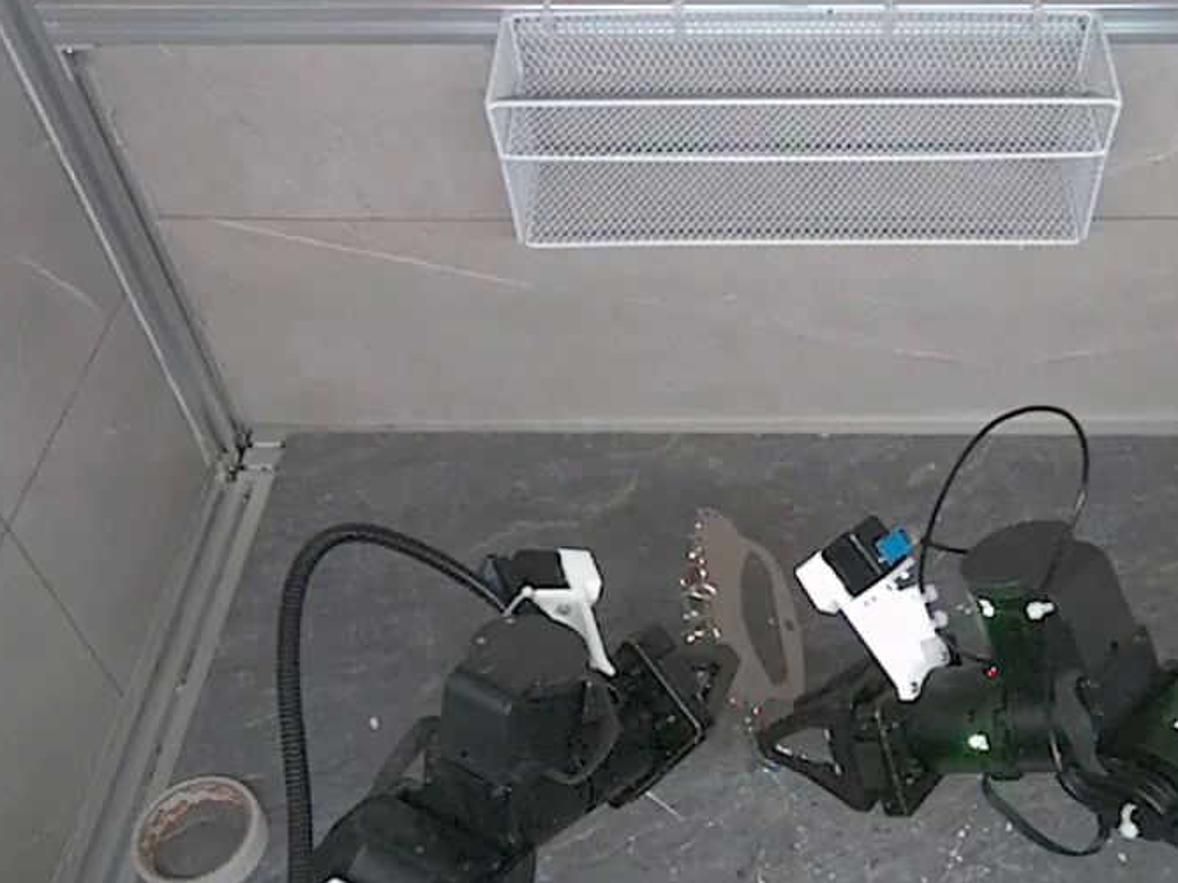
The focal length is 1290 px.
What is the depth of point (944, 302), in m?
1.157
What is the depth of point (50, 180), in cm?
99.8
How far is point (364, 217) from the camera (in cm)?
108.2
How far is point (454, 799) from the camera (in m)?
0.605
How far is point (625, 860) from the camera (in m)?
0.955
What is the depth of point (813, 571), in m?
0.678
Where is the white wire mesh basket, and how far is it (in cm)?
(933, 141), 89.7 cm
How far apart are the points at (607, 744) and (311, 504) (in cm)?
67.2
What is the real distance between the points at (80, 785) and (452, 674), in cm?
64.5
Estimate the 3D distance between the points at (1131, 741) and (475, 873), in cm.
29.7
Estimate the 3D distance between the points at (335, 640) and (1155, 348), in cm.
77.8
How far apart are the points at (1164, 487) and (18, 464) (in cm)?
94.8
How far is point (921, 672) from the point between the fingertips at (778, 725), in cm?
10.9
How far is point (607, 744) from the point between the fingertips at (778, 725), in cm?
15.0
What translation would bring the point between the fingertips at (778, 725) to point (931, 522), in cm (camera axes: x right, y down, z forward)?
7.8, -11.6, -9.9
